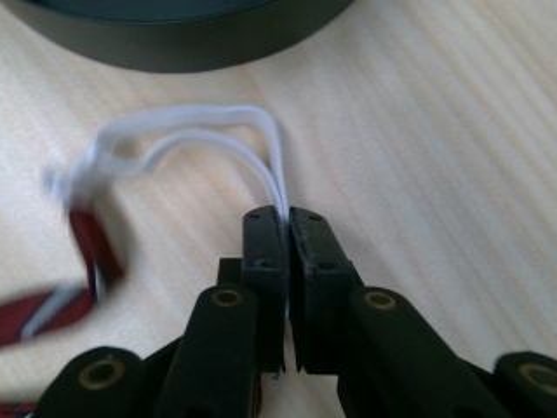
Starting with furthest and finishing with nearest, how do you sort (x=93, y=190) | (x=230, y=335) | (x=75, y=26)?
(x=93, y=190)
(x=75, y=26)
(x=230, y=335)

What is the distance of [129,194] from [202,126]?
30 millimetres

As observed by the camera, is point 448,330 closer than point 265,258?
No

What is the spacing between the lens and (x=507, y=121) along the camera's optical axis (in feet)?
0.398

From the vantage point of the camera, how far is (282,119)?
0.115 metres

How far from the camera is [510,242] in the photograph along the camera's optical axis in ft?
0.394

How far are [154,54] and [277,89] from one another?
38 mm

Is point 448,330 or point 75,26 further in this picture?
point 448,330

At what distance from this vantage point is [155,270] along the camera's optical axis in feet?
0.361

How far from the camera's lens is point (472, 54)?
0.397ft

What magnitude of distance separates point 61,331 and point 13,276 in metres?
0.022

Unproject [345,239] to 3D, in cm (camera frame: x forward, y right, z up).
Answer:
(11.5, 2.0, -0.9)

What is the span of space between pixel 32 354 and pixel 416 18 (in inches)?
6.09

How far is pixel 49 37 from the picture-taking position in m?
0.105

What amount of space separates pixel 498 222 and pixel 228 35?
0.095 metres

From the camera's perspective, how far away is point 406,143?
0.118m

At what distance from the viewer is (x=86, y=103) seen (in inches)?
4.32

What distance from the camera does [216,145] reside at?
11.3 cm

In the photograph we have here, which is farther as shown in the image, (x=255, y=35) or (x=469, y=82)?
(x=469, y=82)

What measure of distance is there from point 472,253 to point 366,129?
49 mm

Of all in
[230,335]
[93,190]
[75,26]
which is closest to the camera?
[230,335]

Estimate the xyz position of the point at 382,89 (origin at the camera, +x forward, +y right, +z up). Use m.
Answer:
(0.118, 0.031, 0.036)

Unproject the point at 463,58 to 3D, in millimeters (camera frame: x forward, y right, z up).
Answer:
(121, 56, 46)
